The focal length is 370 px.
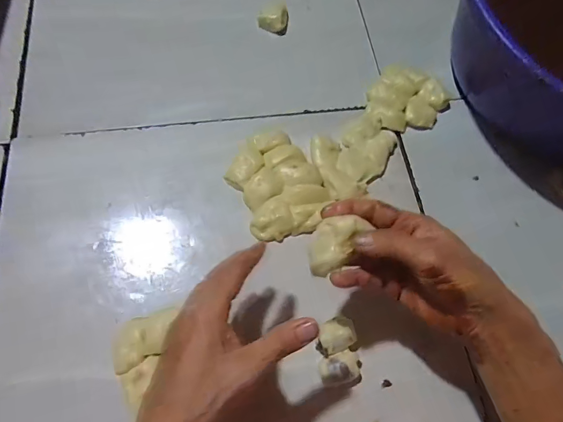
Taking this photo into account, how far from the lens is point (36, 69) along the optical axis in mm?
515

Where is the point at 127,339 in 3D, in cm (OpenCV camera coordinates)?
(-15.2, 12.8, 36.7)

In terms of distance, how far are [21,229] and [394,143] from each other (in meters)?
0.47

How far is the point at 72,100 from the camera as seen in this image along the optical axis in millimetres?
494

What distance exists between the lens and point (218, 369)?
247mm

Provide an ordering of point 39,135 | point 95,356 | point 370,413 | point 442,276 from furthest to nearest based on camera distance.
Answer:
1. point 39,135
2. point 95,356
3. point 370,413
4. point 442,276

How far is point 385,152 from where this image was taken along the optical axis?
1.586 feet

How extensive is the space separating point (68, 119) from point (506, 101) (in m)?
0.56

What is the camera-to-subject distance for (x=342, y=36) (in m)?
0.64

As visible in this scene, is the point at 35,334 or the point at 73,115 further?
the point at 73,115

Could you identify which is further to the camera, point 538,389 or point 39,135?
point 39,135

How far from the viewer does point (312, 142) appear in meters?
0.48

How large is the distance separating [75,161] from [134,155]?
0.07 meters

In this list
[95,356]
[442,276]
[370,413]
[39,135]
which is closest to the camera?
[442,276]

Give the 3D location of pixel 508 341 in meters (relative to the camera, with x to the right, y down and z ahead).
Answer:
(0.169, 0.097, 0.275)

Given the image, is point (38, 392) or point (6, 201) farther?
point (6, 201)

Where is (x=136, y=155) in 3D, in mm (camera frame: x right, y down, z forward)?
(-186, -72, 477)

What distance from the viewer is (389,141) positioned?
0.49 m

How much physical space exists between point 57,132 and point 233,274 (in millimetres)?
340

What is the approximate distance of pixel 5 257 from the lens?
0.41 metres

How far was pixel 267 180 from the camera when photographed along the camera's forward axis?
444 millimetres

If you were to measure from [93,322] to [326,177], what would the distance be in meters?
0.32

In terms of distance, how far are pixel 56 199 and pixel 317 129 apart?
0.33m
